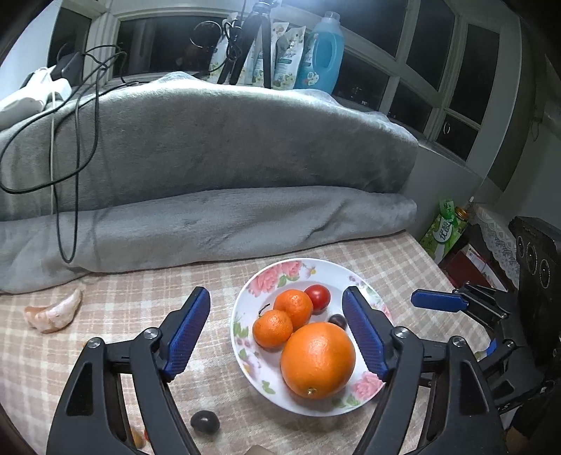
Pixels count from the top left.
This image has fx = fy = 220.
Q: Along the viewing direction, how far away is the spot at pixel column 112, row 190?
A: 20.1 cm.
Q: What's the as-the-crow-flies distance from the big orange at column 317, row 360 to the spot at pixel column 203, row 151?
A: 23.5 cm.
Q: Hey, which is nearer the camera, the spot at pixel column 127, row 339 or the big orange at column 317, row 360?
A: The big orange at column 317, row 360.
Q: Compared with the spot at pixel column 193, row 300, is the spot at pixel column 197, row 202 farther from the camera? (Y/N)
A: Y.
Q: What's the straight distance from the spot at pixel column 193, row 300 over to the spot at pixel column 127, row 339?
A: 14.8 cm.
